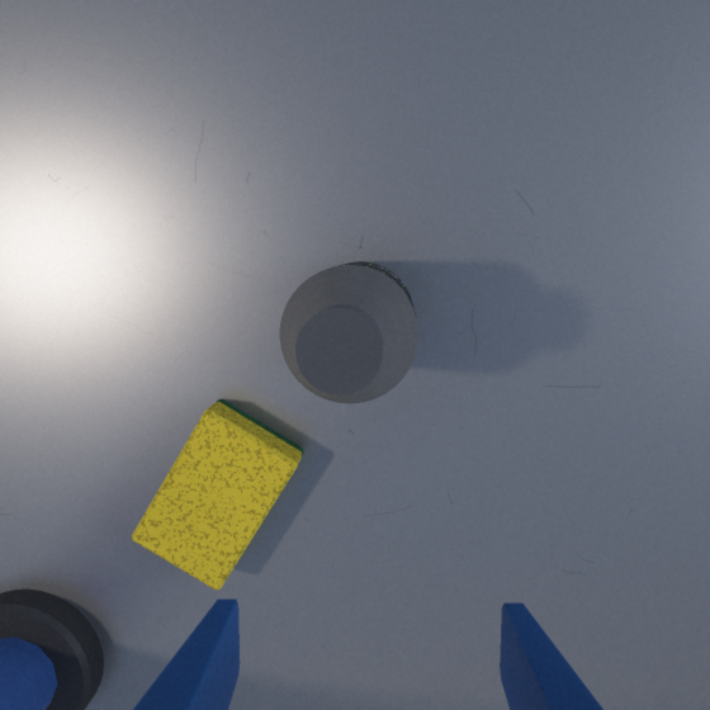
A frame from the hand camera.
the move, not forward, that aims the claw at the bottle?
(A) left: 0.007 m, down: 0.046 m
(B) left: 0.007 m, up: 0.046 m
(B)
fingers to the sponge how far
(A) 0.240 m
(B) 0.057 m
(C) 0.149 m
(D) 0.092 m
(A)
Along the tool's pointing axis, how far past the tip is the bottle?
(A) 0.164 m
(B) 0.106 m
(B)
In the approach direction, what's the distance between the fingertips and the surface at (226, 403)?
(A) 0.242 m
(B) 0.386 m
(A)
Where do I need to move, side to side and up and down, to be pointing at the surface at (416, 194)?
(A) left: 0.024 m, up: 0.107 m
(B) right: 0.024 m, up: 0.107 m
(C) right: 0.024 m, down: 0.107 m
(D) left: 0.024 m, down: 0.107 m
(B)
